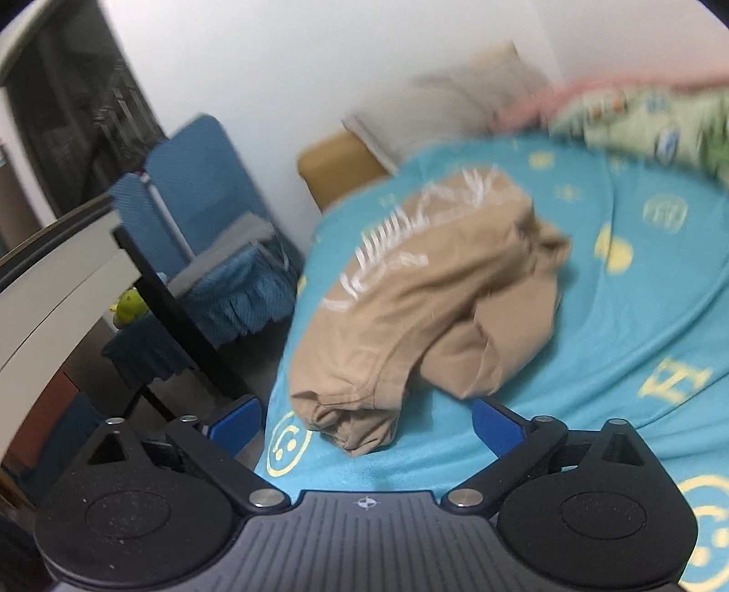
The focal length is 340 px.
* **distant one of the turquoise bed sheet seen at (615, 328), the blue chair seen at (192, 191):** the blue chair
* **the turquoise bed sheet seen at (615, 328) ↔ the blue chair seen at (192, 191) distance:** 132.7 centimeters
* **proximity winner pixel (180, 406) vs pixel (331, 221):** pixel (331, 221)
